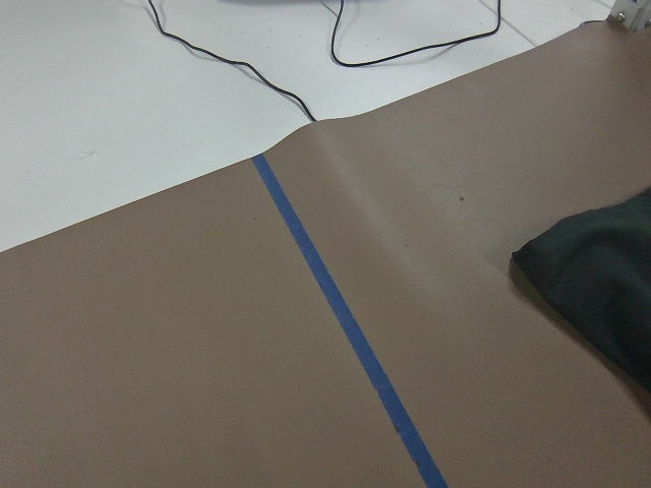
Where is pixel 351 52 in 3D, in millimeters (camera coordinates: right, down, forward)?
(33, -255, 621)

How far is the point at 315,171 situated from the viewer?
14.65 inches

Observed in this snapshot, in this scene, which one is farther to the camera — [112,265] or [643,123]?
[643,123]

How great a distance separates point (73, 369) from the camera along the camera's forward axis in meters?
0.297

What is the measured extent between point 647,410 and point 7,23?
889 millimetres

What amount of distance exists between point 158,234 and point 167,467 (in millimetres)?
161

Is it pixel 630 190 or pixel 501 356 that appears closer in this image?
pixel 501 356

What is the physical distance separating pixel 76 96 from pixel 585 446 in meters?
0.646

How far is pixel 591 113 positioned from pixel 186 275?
34.7 cm

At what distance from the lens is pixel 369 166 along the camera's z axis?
37.2 cm

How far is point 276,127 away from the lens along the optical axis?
55.2 cm

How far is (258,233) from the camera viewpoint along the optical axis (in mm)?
344

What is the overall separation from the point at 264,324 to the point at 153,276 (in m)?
0.090

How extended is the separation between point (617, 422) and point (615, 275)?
0.089 meters

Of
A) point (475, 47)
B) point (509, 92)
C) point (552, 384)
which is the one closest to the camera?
point (552, 384)

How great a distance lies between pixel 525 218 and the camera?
1.110 feet

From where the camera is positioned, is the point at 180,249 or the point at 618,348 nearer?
the point at 618,348

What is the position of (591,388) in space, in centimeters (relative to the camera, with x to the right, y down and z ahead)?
(15.2, 8.2, 27.1)

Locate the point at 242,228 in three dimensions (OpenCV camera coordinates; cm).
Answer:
(-6.1, -1.4, 34.7)

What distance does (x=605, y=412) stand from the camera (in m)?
0.263

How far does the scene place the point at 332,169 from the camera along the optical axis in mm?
372

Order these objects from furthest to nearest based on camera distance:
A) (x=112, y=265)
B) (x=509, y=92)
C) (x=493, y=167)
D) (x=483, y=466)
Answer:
(x=509, y=92) > (x=493, y=167) > (x=112, y=265) > (x=483, y=466)

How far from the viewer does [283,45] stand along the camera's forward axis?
0.636 meters
